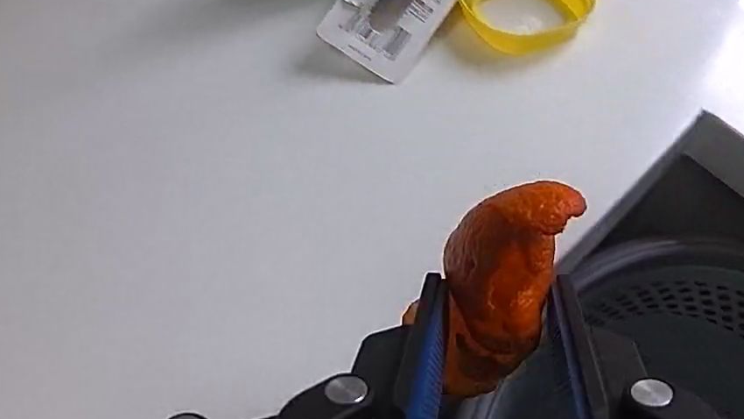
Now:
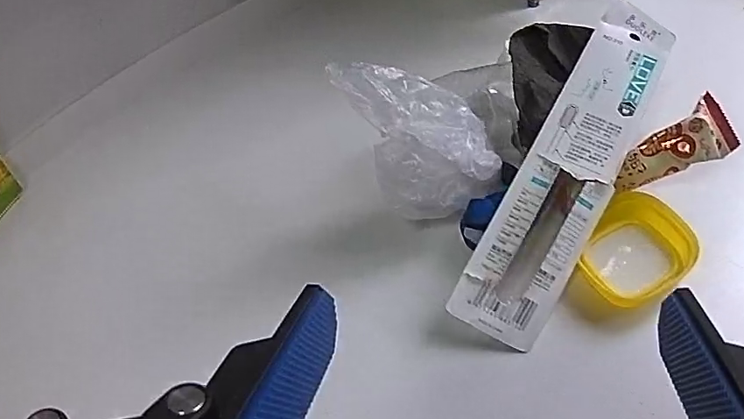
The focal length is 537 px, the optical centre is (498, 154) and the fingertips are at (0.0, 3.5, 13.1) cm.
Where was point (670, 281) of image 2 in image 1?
[561, 33]
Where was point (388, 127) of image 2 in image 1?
out of view
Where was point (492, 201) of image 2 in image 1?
out of view
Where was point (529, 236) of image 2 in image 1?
out of view
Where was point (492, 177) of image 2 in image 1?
out of view
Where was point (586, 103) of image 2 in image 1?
out of view
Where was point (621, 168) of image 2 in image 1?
out of view
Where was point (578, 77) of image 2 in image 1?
out of view
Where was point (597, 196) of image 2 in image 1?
out of view
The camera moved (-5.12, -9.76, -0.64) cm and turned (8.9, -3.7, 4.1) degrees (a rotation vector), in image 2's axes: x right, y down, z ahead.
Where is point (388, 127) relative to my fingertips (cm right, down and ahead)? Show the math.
Same point in image 1: out of view, so can't triangulate
Estimated depth ≈ 29.5 cm
Right of the camera = (x - centre x) × depth / focal length = (388 - 498) × 29.5 / 537 = -6.0 cm
Down from the camera = (y - centre y) × depth / focal length = (127 - 154) × 29.5 / 537 = -1.5 cm
Offset = (right, down, depth) - fingertips = (-6.0, -1.5, 29.5) - (0.0, 3.5, 13.1) = (-6.0, -5.0, 16.4) cm
Would closing now pinch that exact spot? no
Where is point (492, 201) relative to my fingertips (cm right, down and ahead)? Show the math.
Same point in image 1: out of view, so can't triangulate
Estimated depth ≈ 31.1 cm
Right of the camera = (x - centre x) × depth / focal length = (492 - 498) × 31.1 / 537 = -0.3 cm
Down from the camera = (y - centre y) × depth / focal length = (201 - 154) × 31.1 / 537 = 2.7 cm
Offset = (right, down, depth) - fingertips = (-0.3, 2.7, 31.1) - (0.0, 3.5, 13.1) = (-0.3, -0.8, 18.0) cm
Would closing now pinch that exact spot? no
